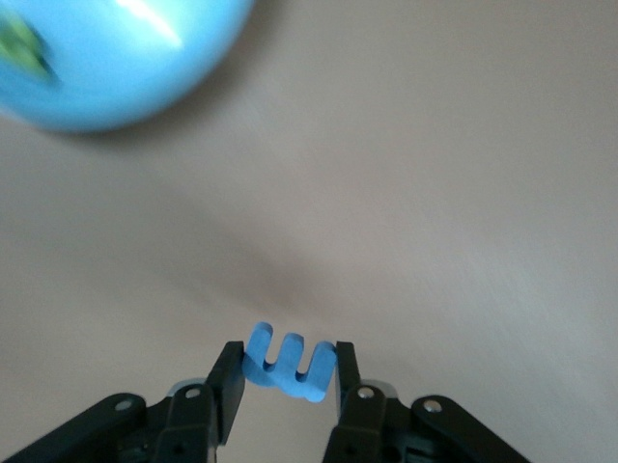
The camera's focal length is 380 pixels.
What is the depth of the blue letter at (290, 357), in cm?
15.1
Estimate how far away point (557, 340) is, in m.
0.210
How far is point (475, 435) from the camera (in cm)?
9.6
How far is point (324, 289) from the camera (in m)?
0.214
